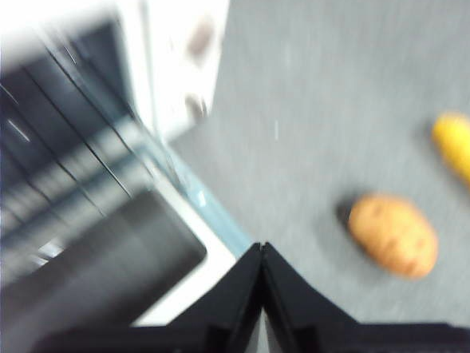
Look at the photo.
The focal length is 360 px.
Prompt: 10 centimeters forward along the gripper axis — would that still leave it short of the yellow corn cob seen at x=468, y=149? (yes/no)
Response: Yes.

Prompt: How far across, left or right, is the yellow corn cob seen at x=468, y=149 from the jaws?
Response: 24.1 centimeters right.

